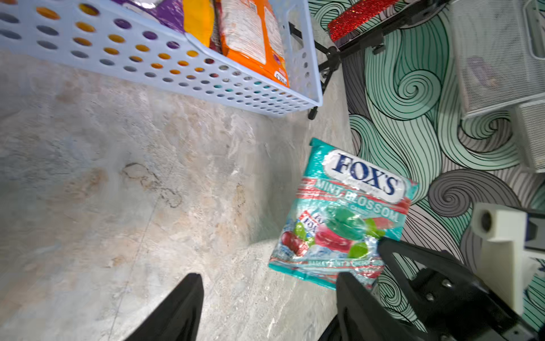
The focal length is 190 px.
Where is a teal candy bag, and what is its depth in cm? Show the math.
Location: (350, 205)
Endpoints: (322, 285), (365, 161)
Span in the image = √((365 - 322)² + (285 - 161)²) = 131 px
Physical span ≈ 14.7 cm
Distance from the camera = focal length · physical span / span in the image = 190 · 14.7 / 131 = 21.3 cm
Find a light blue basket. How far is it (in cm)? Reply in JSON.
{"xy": [46, 36], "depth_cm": 11.2}
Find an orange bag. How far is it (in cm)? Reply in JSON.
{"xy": [248, 24], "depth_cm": 23.0}
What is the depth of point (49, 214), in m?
0.127
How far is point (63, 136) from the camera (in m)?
0.137
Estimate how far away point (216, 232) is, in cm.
22.0
